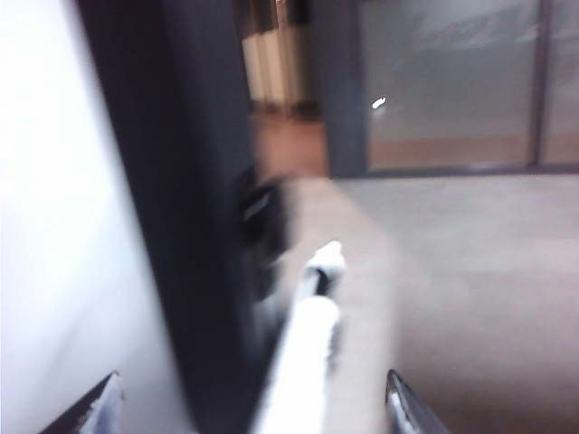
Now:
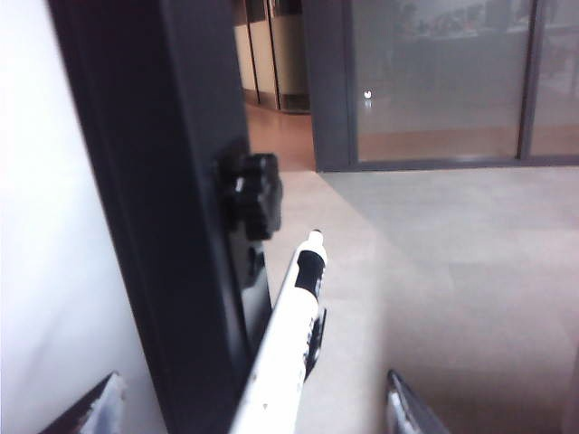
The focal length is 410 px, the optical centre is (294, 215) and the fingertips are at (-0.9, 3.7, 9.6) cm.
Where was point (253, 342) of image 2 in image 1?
[266, 349]
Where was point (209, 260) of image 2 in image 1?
[223, 278]
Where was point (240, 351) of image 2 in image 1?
[253, 357]
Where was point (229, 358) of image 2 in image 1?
[243, 364]
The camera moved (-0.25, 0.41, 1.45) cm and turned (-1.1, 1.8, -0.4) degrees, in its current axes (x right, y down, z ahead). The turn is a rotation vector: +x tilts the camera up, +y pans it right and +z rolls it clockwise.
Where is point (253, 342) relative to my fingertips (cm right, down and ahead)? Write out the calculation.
Match in image 1: (266, 349)
Lens distortion: small
Without the rotation = (266, 349) rotated by (1.1, -1.8, 0.4) degrees = (252, 340)
Parallax in y = 340 - 342 = -2 px, too small to triangulate
Estimated depth ≈ 13.6 cm
Right of the camera = (x - centre x) * depth / focal length = (253 - 294) * 13.6 / 410 = -1.4 cm
Down from the camera = (y - centre y) * depth / focal length = (342 - 215) * 13.6 / 410 = 4.2 cm
Offset = (right, down, depth) - fingertips = (-1.4, 4.2, 13.6) - (-0.9, 3.7, 9.6) = (-0.5, 0.5, 4.0) cm
Would the fingertips close on that exact spot? no
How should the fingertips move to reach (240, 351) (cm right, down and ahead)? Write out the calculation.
Match in image 1: (253, 357)
Lens distortion: small
Without the rotation = (253, 357) rotated by (1.1, -1.8, 0.4) degrees = (239, 348)
Parallax in y = 348 - 351 = -3 px, too small to triangulate
Estimated depth ≈ 12.7 cm
Right of the camera = (x - centre x) * depth / focal length = (240 - 294) * 12.7 / 410 = -1.7 cm
Down from the camera = (y - centre y) * depth / focal length = (351 - 215) * 12.7 / 410 = 4.2 cm
Offset = (right, down, depth) - fingertips = (-1.7, 4.2, 12.7) - (-0.9, 3.7, 9.6) = (-0.8, 0.5, 3.1) cm
Would the fingertips close on that exact spot? no
